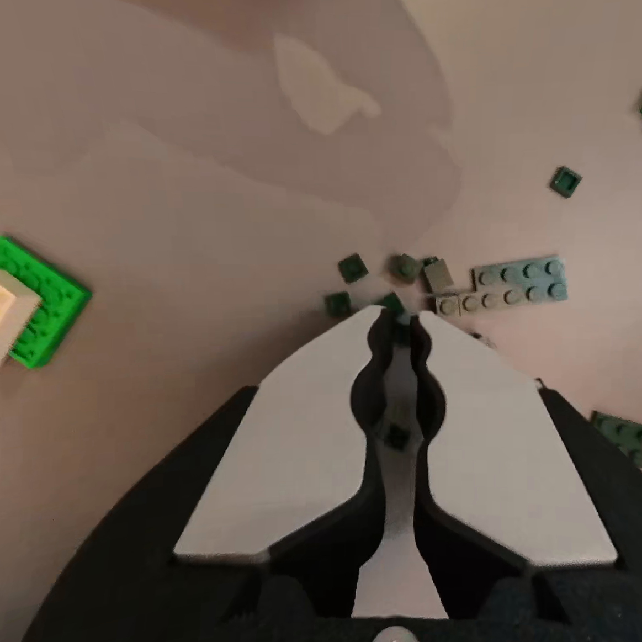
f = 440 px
Question: Depth to the surface at column 537, row 540, please. Measure in centimeters. Round it.
Answer: 6 cm from the camera.

Question: Is the surface at column 171, row 177 at less than 10 cm from the camera?
Answer: No

Question: What depth does the camera see the surface at column 488, row 134 at? Measure in centimeters. Round it.
Answer: It's 15 cm away.

Question: How much distance separates the camera from the surface at column 454, row 364? Measure in centimeters. Round it.
Answer: Close to 10 cm.

Question: Which has the larger distance to the camera, the surface at column 229, row 293 or the surface at column 516, row 576?
Answer: The surface at column 229, row 293 is the more distant one.

Question: What's the distance from my viewpoint to the surface at column 547, row 181? Measure in centimeters. Round it.
Answer: Estimated at 15 cm.

Question: I'd like to know the distance between the surface at column 171, row 177 and the surface at column 454, row 364. Measure in centimeters. Round it.
Answer: About 12 cm, straight-line.

